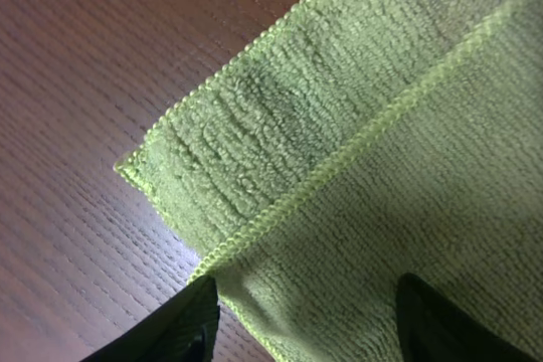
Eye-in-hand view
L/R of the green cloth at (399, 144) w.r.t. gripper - Right.
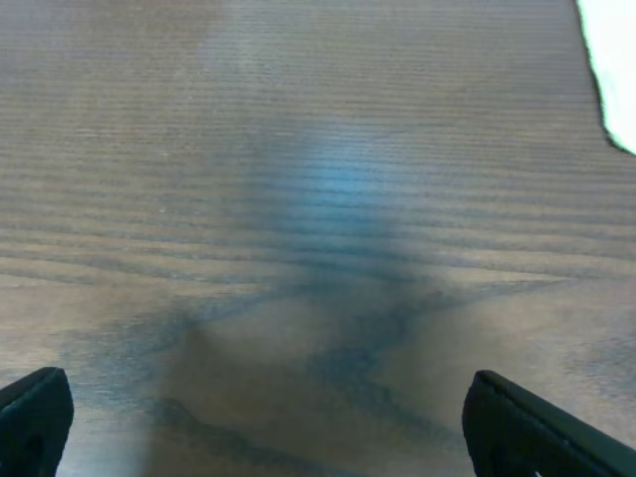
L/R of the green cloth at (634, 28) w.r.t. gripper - Right.
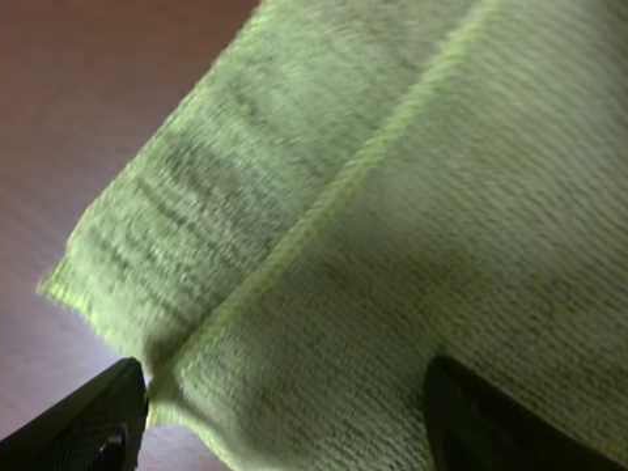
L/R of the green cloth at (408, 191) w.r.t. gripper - Right.
